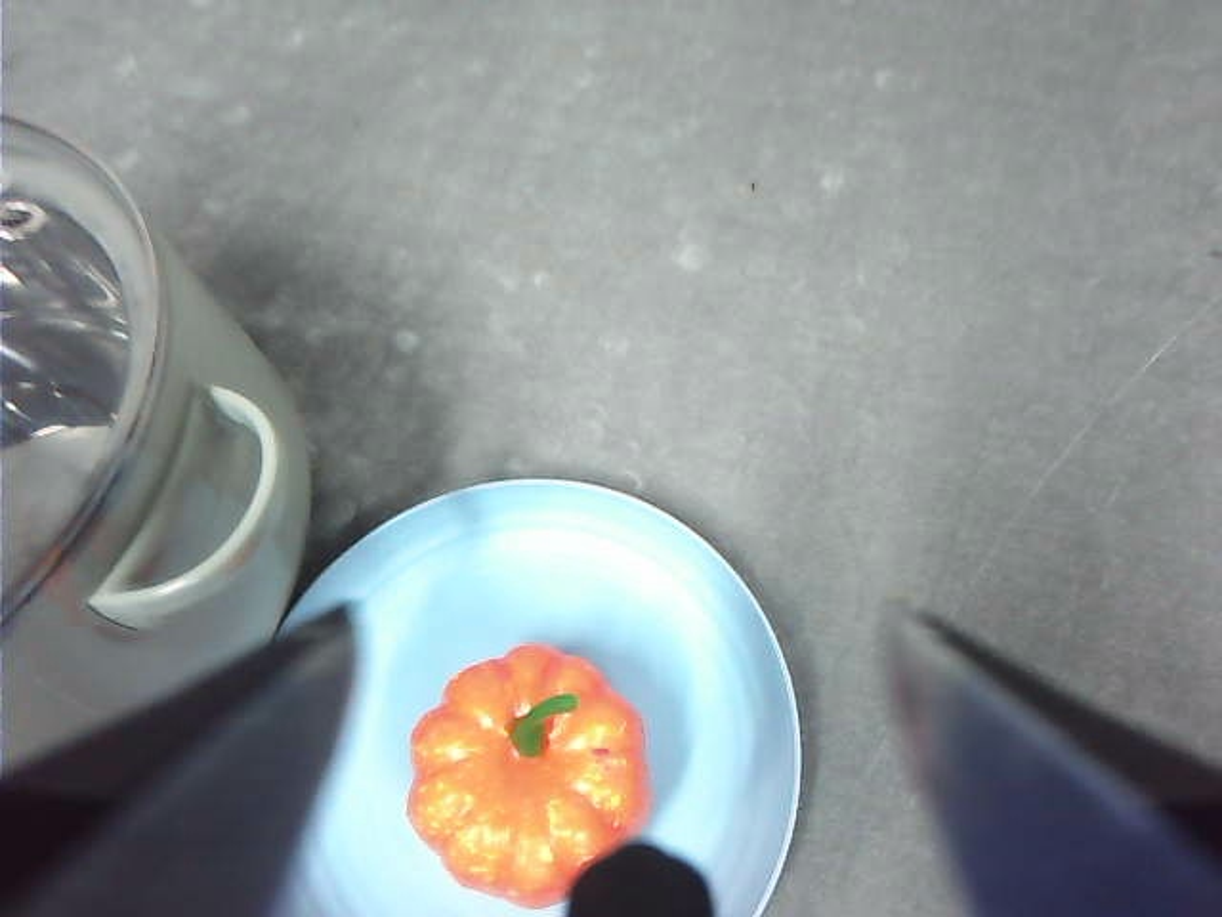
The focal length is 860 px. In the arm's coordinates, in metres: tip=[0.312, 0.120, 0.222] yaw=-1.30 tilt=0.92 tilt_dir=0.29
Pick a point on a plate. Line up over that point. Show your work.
Plate: pixel (489, 568)
Where the gripper would land: (631, 805)
Offset right in the image ≈ -0.060 m
Offset up in the image ≈ 0.098 m
Image right, in the arm's axes = (cos(yaw), sin(yaw)) = (cos(-1.30), sin(-1.30)) = (0.267, -0.964)
Image up, in the arm's axes = (-sin(yaw), cos(yaw)) = (0.964, 0.267)
Move = offset right * image right + offset up * image up = -0.060 * (0.267, -0.964) + 0.098 * (0.964, 0.267) = (0.078, 0.084) m
Goal = tip + move = (0.312, 0.120) + (0.078, 0.084) = (0.390, 0.204) m
Length of the move = sqrt(0.078^2 + 0.084^2) = 0.115 m
Lined up to begin with (within 0.02 m)? 0.115 >= 0.02, so no
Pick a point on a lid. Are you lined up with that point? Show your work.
Lid: pixel (79, 277)
Where the gripper would land: (631, 805)
Offset right in the image ≈ -0.201 m
Offset up in the image ≈ 0.169 m
Image right, in the arm's axes = (cos(yaw), sin(yaw)) = (cos(-1.30), sin(-1.30)) = (0.267, -0.964)
Image up, in the arm's axes = (-sin(yaw), cos(yaw)) = (0.964, 0.267)
Move = offset right * image right + offset up * image up = -0.201 * (0.267, -0.964) + 0.169 * (0.964, 0.267) = (0.109, 0.239) m
Goal = tip + move = (0.312, 0.120) + (0.109, 0.239) = (0.421, 0.359) m
Length of the move = sqrt(0.109^2 + 0.239^2) = 0.263 m
Lined up (within 0.02 m)? 0.263 >= 0.02, so no
